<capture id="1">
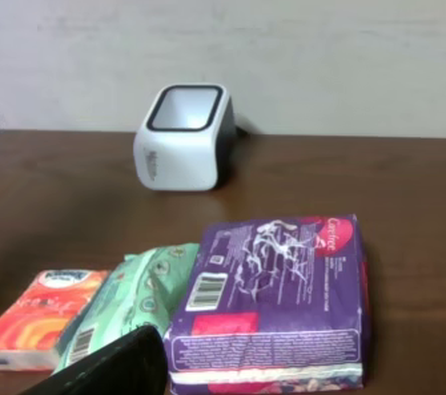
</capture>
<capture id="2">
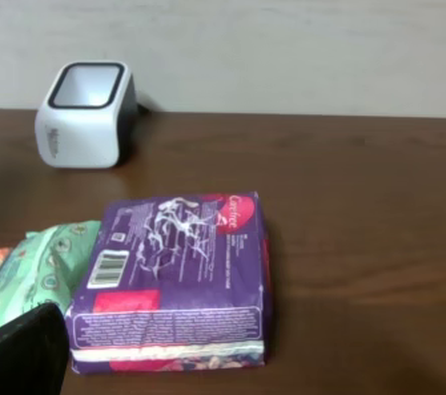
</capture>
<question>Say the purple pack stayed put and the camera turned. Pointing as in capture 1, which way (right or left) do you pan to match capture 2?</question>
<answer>Right.</answer>
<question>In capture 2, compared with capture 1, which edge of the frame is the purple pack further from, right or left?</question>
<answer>Right.</answer>
